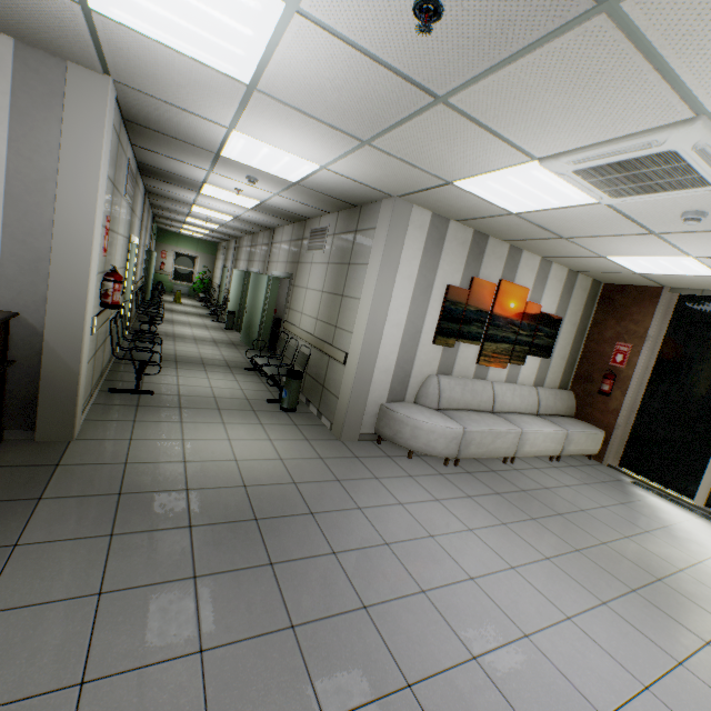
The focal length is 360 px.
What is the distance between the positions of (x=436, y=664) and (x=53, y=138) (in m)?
4.74

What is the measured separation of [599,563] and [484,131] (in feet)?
13.0

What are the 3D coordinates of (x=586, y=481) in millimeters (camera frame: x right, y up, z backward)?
(3564, -1949, -5496)

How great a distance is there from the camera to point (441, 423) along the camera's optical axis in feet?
15.5

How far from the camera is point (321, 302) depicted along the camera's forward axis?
6.14m

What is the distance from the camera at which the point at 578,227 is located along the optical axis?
13.3ft

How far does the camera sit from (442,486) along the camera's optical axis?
4289 mm

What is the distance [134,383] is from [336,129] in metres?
4.57

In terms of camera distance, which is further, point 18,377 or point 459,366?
point 459,366

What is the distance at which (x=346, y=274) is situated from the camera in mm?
5441

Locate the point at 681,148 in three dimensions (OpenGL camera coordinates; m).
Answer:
(1.95, 1.24, -2.12)

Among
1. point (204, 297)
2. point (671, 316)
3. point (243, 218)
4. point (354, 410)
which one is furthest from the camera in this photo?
point (204, 297)

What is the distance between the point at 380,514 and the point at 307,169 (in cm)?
387

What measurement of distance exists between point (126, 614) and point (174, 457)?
180 centimetres

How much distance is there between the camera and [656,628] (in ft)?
8.99

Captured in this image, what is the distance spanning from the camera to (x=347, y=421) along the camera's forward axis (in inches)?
194

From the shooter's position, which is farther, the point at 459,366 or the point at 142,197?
the point at 142,197

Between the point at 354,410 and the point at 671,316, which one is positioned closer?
the point at 354,410

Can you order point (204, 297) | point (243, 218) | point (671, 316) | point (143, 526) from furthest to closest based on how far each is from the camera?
point (204, 297)
point (243, 218)
point (671, 316)
point (143, 526)

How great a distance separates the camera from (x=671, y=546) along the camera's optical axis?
408 centimetres

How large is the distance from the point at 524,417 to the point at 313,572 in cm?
470

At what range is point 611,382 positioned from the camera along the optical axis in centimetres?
649

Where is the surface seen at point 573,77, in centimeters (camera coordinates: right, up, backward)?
(112, 143, -183)
